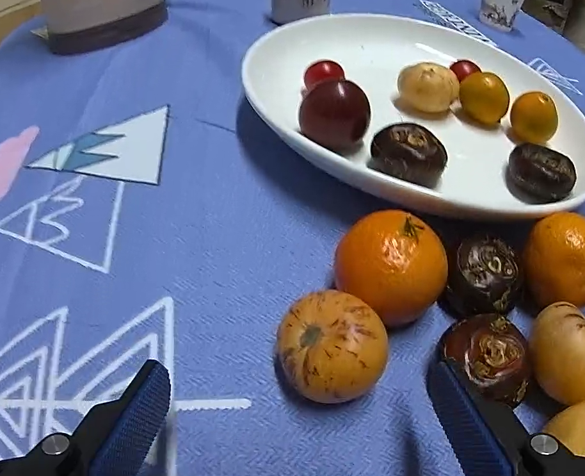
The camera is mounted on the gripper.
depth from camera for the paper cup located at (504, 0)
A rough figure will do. Approximately 42 cm
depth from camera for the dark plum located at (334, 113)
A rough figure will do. Approximately 20 cm
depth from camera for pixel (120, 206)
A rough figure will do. Approximately 20 cm
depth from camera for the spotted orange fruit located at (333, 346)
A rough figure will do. Approximately 12 cm
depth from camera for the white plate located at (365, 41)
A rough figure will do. Approximately 32 cm
